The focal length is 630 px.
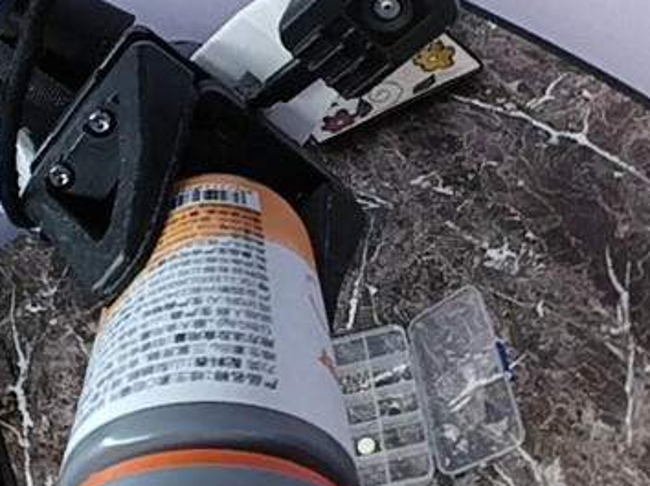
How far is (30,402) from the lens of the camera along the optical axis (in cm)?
53.5

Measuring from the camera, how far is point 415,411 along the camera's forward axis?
1.494 ft

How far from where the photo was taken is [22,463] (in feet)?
1.621

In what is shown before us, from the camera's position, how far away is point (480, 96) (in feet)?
2.135

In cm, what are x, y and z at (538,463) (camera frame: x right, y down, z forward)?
(15.4, 15.1, 40.9)

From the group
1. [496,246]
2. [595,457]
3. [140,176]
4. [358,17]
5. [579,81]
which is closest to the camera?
[140,176]

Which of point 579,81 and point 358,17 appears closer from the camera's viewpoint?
point 358,17

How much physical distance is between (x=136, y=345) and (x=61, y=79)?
185 mm

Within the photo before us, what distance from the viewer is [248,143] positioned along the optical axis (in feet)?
0.641

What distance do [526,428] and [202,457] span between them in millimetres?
395

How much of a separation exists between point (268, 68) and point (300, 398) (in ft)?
0.445

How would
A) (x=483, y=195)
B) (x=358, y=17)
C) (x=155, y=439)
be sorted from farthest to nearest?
(x=483, y=195)
(x=358, y=17)
(x=155, y=439)

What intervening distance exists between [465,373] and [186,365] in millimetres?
398

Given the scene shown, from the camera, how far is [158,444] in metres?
0.086

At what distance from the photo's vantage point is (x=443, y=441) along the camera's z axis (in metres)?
0.436

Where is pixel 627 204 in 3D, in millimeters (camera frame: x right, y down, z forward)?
(272, -34, 522)

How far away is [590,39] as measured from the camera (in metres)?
0.640

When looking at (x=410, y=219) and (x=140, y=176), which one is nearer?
(x=140, y=176)

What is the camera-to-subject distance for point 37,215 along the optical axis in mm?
173

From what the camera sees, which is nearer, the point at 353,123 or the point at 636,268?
the point at 636,268

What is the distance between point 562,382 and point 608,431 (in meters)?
0.052

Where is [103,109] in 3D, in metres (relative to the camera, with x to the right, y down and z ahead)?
(-0.063, -0.039, 0.170)

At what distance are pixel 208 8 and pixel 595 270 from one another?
0.538m
